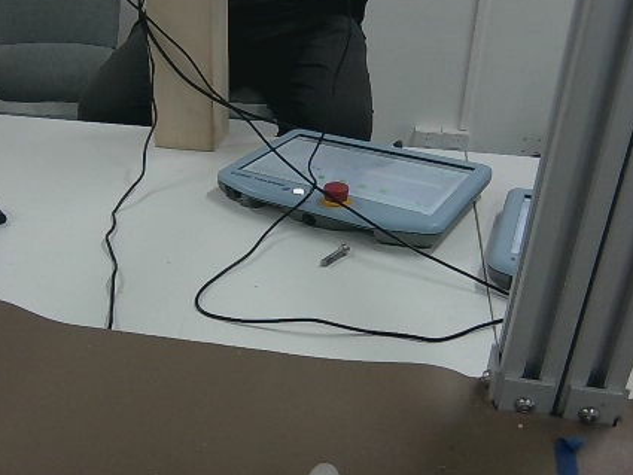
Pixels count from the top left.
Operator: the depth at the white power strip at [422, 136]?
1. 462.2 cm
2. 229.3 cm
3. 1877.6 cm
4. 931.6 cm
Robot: 2.
